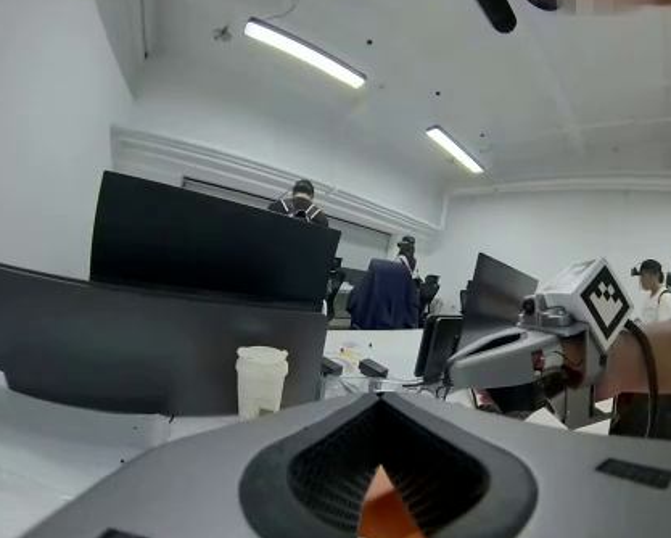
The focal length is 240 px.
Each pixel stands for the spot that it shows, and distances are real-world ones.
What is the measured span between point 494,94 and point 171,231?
11.514 ft

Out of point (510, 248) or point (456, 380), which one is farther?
point (510, 248)

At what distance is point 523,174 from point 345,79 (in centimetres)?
326.8

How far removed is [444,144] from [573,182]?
6.563 feet

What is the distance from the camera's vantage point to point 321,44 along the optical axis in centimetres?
223.4

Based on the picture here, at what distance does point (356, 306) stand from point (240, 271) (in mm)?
966

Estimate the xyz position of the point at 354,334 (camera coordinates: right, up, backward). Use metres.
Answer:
(0.102, -0.361, -1.312)

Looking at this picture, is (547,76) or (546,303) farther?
(547,76)

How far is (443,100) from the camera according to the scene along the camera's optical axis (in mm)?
2632

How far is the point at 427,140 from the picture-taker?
361.5cm

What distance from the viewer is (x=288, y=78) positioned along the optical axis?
285.7cm

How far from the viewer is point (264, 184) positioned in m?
3.275

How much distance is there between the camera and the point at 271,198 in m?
3.744

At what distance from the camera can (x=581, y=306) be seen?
14.2 cm

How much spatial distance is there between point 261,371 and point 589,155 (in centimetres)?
466.8

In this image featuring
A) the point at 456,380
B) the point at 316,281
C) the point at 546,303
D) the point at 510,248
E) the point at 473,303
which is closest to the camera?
the point at 456,380

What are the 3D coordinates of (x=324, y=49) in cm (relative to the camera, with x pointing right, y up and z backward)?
(-22.9, 256.9, -229.2)

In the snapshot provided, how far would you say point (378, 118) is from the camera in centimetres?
335.0

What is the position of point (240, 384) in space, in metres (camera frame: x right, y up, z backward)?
(-0.169, -0.198, -0.397)

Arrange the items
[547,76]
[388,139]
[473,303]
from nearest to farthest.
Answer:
[473,303] → [547,76] → [388,139]

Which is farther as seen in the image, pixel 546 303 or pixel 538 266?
pixel 538 266

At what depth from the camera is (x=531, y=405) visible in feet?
0.575

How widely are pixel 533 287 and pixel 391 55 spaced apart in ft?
9.409
